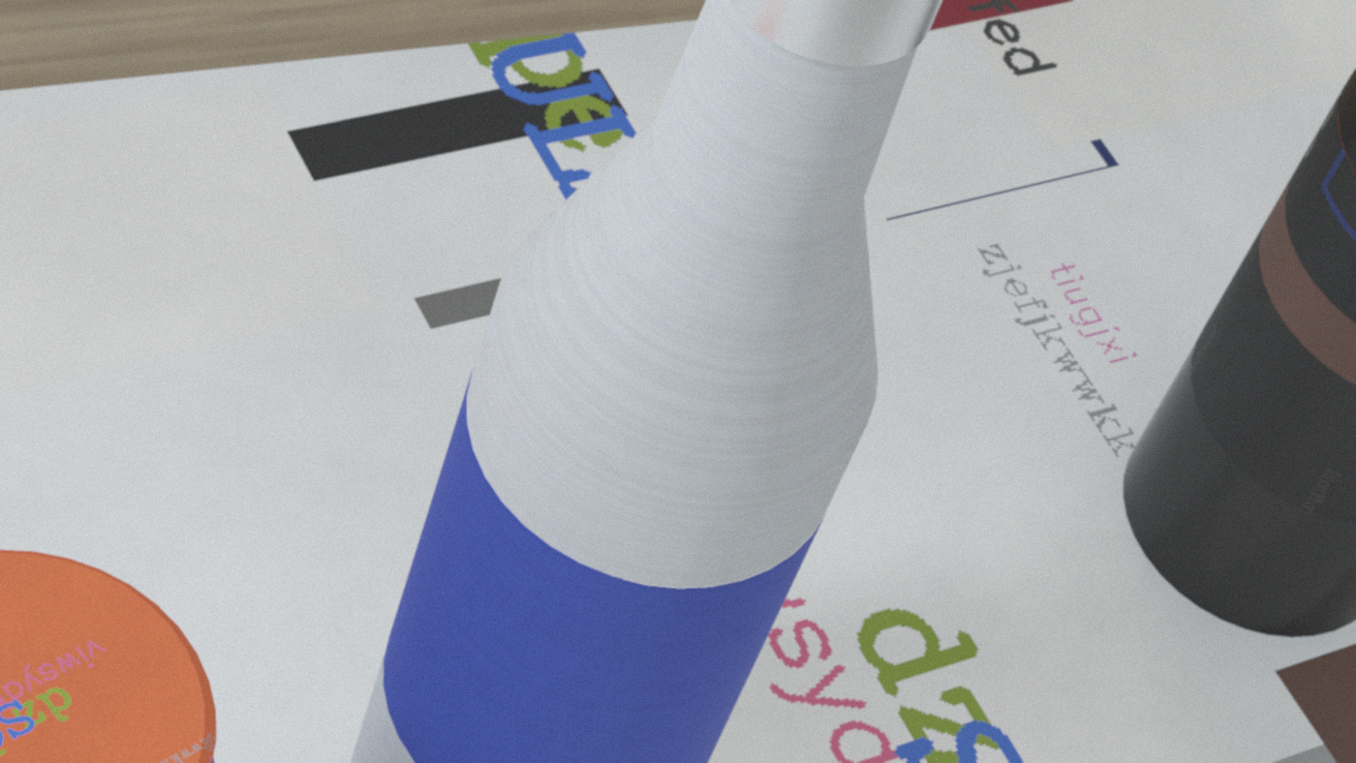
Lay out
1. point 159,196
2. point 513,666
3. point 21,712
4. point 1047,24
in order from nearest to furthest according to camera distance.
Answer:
point 21,712
point 513,666
point 159,196
point 1047,24

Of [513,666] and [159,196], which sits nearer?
[513,666]

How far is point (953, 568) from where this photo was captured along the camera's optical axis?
2.127ft

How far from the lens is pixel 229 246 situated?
0.655 meters

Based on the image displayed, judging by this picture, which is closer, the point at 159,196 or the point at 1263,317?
the point at 1263,317

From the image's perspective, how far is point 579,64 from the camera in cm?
71.3

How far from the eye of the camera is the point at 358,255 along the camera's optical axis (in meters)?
0.662

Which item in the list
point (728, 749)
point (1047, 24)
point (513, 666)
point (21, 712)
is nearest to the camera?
point (21, 712)

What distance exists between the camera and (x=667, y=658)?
498 mm

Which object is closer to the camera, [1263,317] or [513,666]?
[513,666]

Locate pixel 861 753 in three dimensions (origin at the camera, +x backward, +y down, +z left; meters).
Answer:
(-0.614, 0.072, -0.035)

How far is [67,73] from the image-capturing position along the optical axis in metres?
0.669

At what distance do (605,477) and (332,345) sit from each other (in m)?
0.191

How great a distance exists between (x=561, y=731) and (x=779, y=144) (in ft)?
0.415

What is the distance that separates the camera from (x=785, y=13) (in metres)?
0.413

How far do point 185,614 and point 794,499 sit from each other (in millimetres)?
166

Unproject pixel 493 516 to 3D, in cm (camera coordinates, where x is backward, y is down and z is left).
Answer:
(-48.8, 2.1, 2.8)

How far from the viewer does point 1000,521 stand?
25.96 inches

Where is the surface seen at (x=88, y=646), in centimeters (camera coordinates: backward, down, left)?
(-46.7, 3.9, 8.7)

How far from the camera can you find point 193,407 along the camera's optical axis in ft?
2.056

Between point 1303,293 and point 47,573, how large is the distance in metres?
0.251

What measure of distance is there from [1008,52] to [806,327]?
31.1 cm
